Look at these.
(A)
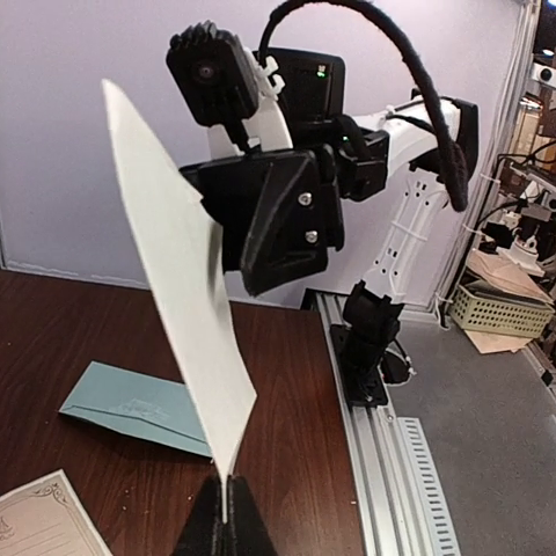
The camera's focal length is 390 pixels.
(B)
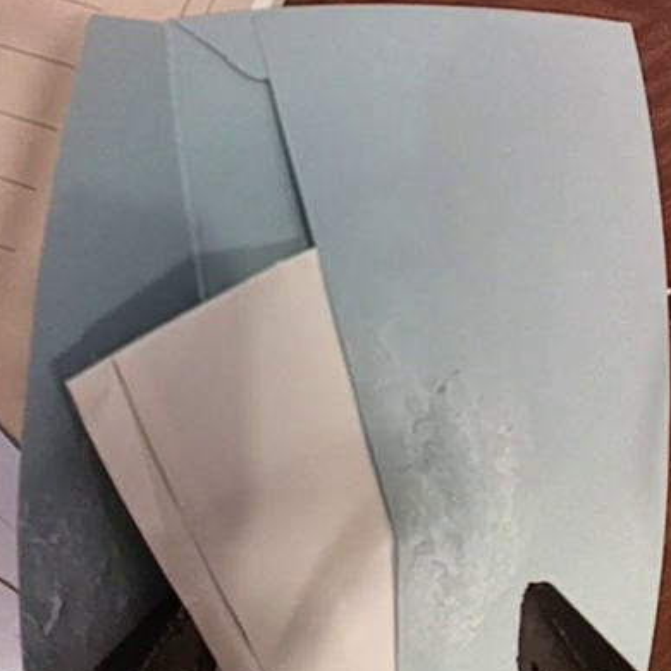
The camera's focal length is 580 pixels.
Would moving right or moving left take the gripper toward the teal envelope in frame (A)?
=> left
